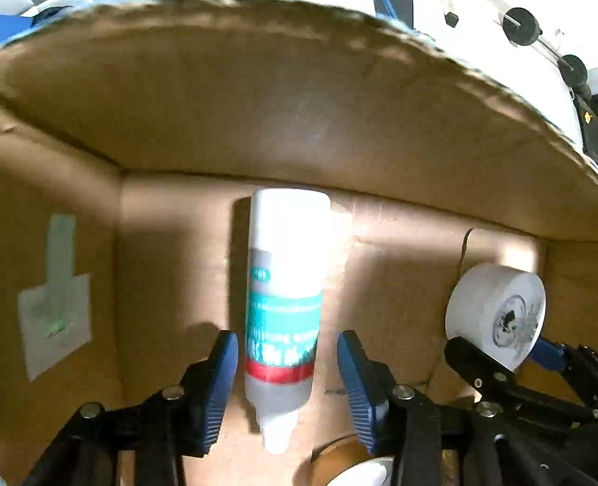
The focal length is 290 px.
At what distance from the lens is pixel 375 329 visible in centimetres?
16.3

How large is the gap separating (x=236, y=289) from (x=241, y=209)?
41mm

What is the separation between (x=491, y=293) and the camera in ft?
0.42

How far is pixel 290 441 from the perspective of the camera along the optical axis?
0.517 feet

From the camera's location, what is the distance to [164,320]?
0.14 m

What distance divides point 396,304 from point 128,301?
0.504 feet

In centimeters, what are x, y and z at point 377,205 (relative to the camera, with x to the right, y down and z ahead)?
(4.4, -2.1, 15.7)

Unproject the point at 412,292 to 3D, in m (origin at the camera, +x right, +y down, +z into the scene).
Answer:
(0.070, 0.030, 0.166)

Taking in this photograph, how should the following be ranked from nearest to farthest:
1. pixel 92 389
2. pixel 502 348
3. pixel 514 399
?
pixel 514 399 < pixel 92 389 < pixel 502 348

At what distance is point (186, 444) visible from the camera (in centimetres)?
5.8

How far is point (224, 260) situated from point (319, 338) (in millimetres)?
69

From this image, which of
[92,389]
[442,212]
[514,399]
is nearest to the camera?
[514,399]

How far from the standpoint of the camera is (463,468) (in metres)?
0.05

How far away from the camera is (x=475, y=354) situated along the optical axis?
0.12 meters

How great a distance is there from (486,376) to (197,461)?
7.17 inches

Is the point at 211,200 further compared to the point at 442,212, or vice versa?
the point at 442,212

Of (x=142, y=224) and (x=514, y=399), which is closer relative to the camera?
(x=514, y=399)

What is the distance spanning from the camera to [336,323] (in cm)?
15.7

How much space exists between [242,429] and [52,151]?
177 mm

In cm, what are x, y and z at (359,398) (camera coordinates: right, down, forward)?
(2.0, 5.1, 8.4)

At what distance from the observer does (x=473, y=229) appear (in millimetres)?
173

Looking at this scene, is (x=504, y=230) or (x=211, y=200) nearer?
(x=211, y=200)

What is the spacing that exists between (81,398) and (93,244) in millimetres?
73
